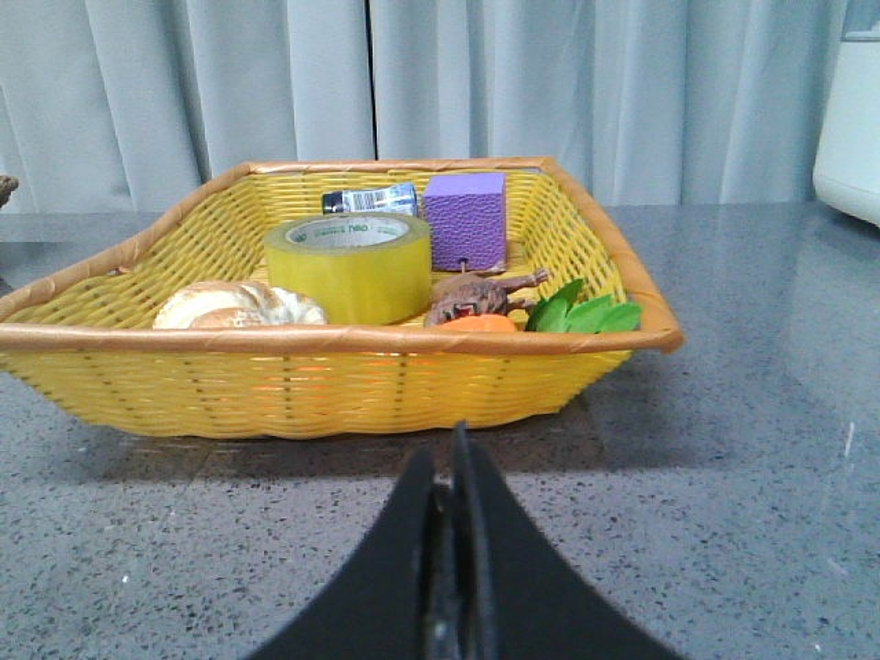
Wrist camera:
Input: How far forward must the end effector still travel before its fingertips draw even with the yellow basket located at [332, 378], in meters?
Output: 0.144 meters
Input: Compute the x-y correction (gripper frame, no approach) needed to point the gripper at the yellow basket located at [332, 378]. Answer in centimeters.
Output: left 4.5 centimeters; down 4.7 centimeters
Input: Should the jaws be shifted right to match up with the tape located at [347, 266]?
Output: no
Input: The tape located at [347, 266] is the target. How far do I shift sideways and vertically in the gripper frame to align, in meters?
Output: left 0.058 meters; down 0.044 meters
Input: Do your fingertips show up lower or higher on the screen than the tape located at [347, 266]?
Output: lower
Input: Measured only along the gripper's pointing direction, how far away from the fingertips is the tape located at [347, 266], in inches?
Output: 11.5 inches
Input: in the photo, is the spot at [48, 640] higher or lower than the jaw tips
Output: lower
